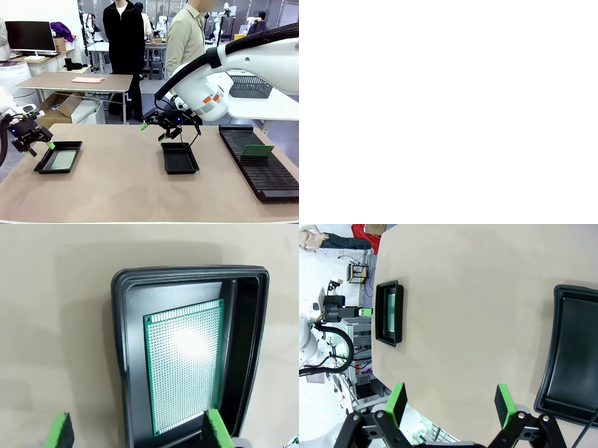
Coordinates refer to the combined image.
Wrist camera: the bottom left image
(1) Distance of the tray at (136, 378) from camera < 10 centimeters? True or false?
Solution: False.
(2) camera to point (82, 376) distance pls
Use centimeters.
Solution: 16.9 centimeters.
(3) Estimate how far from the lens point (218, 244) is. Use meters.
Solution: 0.195 meters.
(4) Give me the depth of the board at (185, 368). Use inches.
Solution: 8.5 inches.
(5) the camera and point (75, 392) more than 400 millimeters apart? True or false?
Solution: False.
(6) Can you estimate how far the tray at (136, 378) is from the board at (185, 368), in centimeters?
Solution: 4.9 centimeters.
